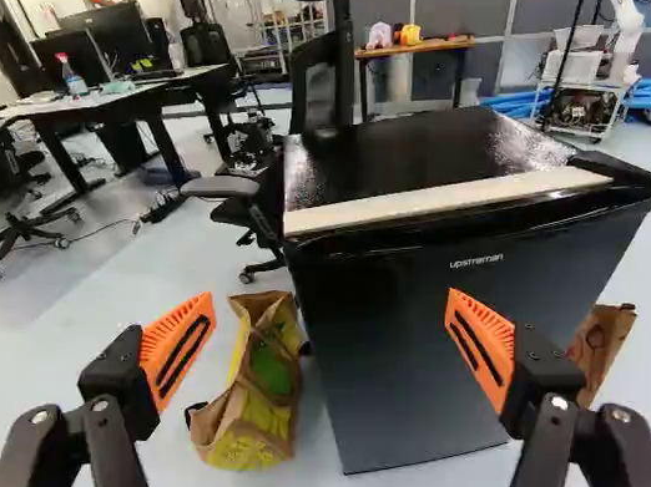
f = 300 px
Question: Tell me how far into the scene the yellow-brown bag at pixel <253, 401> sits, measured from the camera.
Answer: It's about 2.7 ft away.

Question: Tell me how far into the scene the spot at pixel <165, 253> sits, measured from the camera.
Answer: It's about 5.7 ft away.

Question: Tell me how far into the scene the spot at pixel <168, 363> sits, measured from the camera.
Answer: It's about 0.4 ft away.

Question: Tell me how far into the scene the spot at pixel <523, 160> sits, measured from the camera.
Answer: It's about 1.4 ft away.

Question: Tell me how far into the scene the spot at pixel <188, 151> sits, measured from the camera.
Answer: It's about 10.3 ft away.

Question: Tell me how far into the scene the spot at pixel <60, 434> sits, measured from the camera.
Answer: It's about 0.3 ft away.

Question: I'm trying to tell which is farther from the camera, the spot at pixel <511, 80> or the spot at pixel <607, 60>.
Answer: It would be the spot at pixel <511, 80>.

